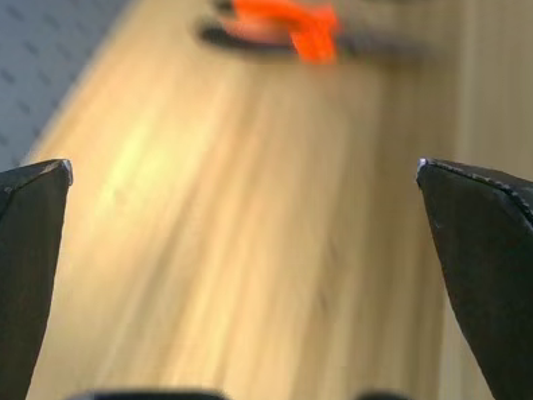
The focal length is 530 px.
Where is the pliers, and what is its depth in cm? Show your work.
Location: (257, 20)
Edges: (217, 14), (429, 51)
Size in the image = sqrt((429 - 217)^2 + (51 - 14)^2) = 215 px
Actual size: about 14.0 cm
Distance = focal length * actual size / size in the image = 530 * 14.0 / 215 = 34.5 cm
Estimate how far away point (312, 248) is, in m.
0.263
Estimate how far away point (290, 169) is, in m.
0.291
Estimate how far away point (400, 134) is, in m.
0.298
